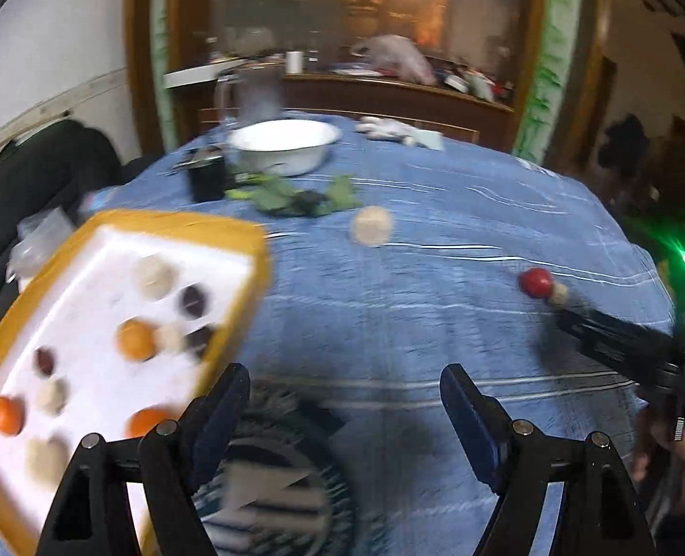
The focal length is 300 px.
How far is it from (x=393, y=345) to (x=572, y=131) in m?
1.026

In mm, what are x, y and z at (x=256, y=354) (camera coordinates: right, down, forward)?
(-56, 50, 186)

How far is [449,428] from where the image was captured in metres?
0.155

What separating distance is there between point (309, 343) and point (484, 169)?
0.425 meters

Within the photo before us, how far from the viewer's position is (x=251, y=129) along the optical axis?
1.226 feet

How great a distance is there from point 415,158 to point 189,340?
403 millimetres

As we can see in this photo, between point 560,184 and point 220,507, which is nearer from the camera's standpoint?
point 220,507

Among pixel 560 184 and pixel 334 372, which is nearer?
pixel 334 372

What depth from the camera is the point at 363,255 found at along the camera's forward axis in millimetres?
259

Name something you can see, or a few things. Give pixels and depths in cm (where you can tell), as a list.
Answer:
- round printed emblem [276,486]: 12.6 cm
- red fruit [536,282]: 23.3 cm
- white bowl [285,145]
- pale fruit [372,226]: 25.7 cm
- black cup [208,179]: 29.3 cm

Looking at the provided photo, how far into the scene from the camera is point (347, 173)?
1.230 ft

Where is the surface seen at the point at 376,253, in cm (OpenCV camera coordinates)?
(3.0, -2.2, 26.2)

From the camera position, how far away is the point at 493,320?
217mm

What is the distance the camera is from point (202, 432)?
0.221 feet

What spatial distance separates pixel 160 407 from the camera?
5.78 inches

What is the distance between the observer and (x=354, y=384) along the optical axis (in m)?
0.175

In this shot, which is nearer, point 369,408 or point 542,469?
point 542,469

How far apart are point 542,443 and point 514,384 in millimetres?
140
